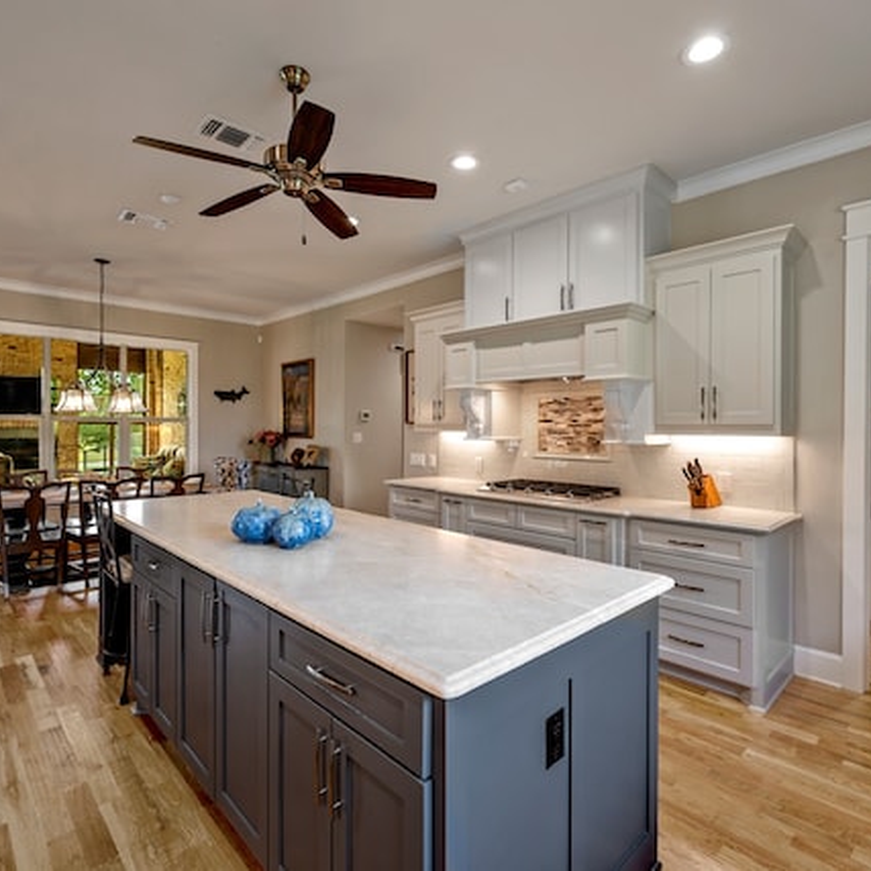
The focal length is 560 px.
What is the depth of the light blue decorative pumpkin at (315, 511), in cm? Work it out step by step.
Edges: (302, 494), (329, 533)
Actual span ≈ 18.4 cm
Span in pixels = sqrt((329 - 302)^2 + (533 - 494)^2) = 47 px
Distance = focal length * actual span / span in pixels = 560 * 18.4 / 47 = 219.2 cm
